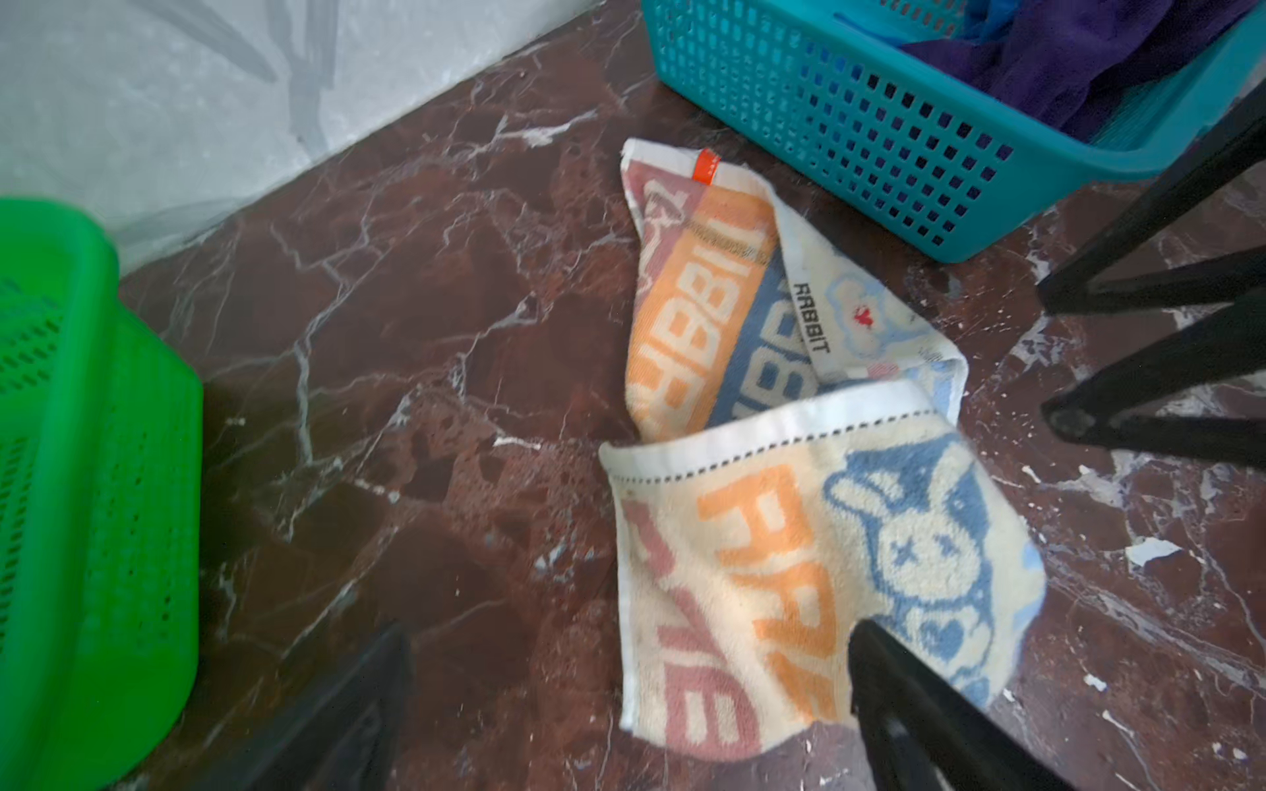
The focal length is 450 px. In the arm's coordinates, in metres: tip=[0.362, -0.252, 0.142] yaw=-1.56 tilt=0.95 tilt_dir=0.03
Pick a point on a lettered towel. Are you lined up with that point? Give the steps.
Lettered towel: pixel (819, 512)
Spot straight below the gripper: (635, 648)
Offset right in the picture ≈ 0.072 m
Offset up in the picture ≈ 0.043 m
Picture right, in the arm's axes = (cos(yaw), sin(yaw)) = (cos(-1.56), sin(-1.56)) = (0.011, -1.000)
Picture up, in the arm's axes = (-sin(yaw), cos(yaw)) = (1.000, 0.011)
Move = offset right × picture right + offset up × picture up = 0.072 × (0.011, -1.000) + 0.043 × (1.000, 0.011) = (0.044, -0.072) m
New position = tip + move = (0.362, -0.252) + (0.044, -0.072) = (0.406, -0.324) m
Length of the move = √(0.044² + (-0.072)²) = 0.084 m
Lined up (within 0.02 m)? 0.084 ≥ 0.02, so no
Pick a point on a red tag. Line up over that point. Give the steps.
Red tag: pixel (705, 169)
Spot straight below the gripper: (635, 648)
Offset right in the picture ≈ 0.055 m
Offset up in the picture ≈ 0.289 m
Picture right, in the arm's axes = (cos(yaw), sin(yaw)) = (cos(-1.56), sin(-1.56)) = (0.011, -1.000)
Picture up, in the arm's axes = (-sin(yaw), cos(yaw)) = (1.000, 0.011)
Move = offset right × picture right + offset up × picture up = 0.055 × (0.011, -1.000) + 0.289 × (1.000, 0.011) = (0.290, -0.052) m
New position = tip + move = (0.362, -0.252) + (0.290, -0.052) = (0.652, -0.304) m
Length of the move = √(0.290² + (-0.052)²) = 0.295 m
Lined up before the move (within 0.02 m)? 0.295 ≥ 0.02, so no
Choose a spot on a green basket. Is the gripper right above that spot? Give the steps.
Green basket: pixel (112, 600)
Spot straight below the gripper: (635, 648)
Offset right in the picture ≈ -0.197 m
Offset up in the picture ≈ 0.017 m
Picture right, in the arm's axes = (cos(yaw), sin(yaw)) = (cos(-1.56), sin(-1.56)) = (0.011, -1.000)
Picture up, in the arm's axes = (-sin(yaw), cos(yaw)) = (1.000, 0.011)
Move = offset right × picture right + offset up × picture up = -0.197 × (0.011, -1.000) + 0.017 × (1.000, 0.011) = (0.015, 0.197) m
New position = tip + move = (0.362, -0.252) + (0.015, 0.197) = (0.377, -0.055) m
Length of the move = √(0.015² + 0.197²) = 0.198 m
Lined up (within 0.02 m)? 0.198 ≥ 0.02, so no
